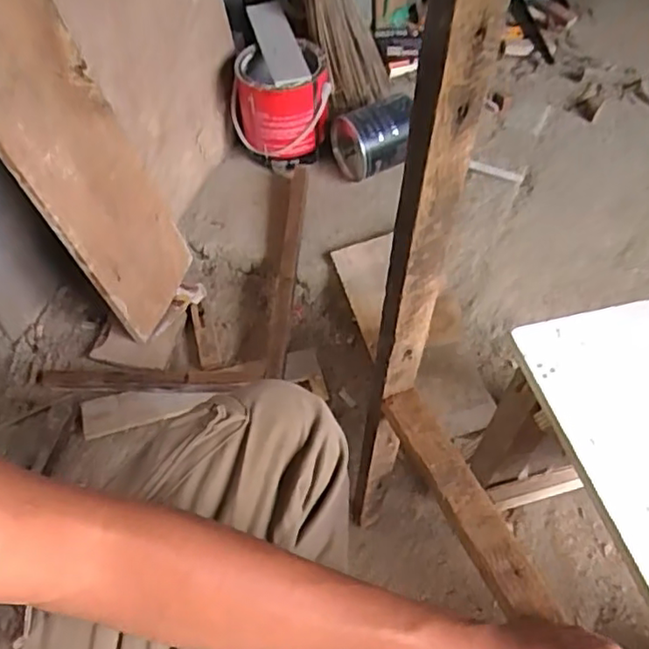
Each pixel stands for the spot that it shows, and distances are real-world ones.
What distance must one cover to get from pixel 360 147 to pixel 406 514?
0.63m

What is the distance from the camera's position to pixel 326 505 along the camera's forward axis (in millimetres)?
495

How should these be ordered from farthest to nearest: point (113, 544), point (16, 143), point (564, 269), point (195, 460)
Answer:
point (564, 269), point (16, 143), point (195, 460), point (113, 544)

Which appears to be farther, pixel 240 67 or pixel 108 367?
pixel 240 67

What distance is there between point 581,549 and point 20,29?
0.87 meters

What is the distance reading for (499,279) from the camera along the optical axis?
3.216ft

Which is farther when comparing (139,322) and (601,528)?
(139,322)

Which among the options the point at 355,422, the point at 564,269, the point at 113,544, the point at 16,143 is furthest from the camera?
the point at 564,269

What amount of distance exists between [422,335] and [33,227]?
649 millimetres

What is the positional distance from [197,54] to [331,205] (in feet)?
1.05

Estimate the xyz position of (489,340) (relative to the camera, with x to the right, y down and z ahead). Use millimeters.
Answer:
(241, 27, 931)

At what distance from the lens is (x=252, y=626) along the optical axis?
338mm

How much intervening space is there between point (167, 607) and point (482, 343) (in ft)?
2.28

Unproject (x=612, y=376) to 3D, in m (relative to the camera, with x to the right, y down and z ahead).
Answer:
(0.267, 0.051, 0.591)

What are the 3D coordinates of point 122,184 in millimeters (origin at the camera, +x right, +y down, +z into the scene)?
(-274, -184, 859)

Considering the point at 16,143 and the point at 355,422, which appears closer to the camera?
the point at 16,143

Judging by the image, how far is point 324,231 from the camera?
1074 millimetres

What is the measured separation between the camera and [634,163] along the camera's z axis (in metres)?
1.14

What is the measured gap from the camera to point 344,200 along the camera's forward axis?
3.705 ft

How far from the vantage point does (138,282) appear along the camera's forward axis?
89.8 centimetres

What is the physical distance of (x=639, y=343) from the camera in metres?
0.61

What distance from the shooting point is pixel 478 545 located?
0.45m

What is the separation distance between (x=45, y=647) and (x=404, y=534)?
0.49m
